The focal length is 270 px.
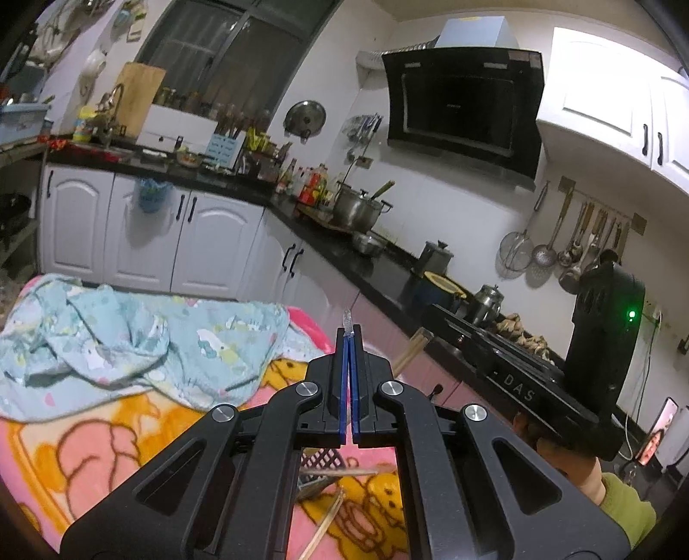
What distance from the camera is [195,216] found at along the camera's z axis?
1.131m

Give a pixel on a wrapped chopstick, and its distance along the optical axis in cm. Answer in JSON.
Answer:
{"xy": [411, 349], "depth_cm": 19.5}

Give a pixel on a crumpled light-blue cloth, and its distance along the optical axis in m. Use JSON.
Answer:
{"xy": [129, 336], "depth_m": 0.318}

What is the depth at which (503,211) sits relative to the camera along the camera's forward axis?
38.33 inches

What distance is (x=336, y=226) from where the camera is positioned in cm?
107.8

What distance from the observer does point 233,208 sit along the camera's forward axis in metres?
1.233

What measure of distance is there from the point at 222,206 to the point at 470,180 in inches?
47.70

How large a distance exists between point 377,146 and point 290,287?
1.112m

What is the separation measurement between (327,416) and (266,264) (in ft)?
4.083

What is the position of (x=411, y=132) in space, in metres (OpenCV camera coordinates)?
(0.360, -0.764, 1.252)

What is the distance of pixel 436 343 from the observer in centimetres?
55.5

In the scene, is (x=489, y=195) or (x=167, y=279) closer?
(x=489, y=195)

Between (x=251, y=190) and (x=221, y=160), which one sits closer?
(x=251, y=190)

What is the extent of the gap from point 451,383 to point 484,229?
76.7cm

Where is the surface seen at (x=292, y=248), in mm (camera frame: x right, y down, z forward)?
(-213, -105, 1081)

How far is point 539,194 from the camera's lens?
2.774ft

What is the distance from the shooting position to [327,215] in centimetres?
130.9

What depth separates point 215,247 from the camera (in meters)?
1.272

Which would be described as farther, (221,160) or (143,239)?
(221,160)
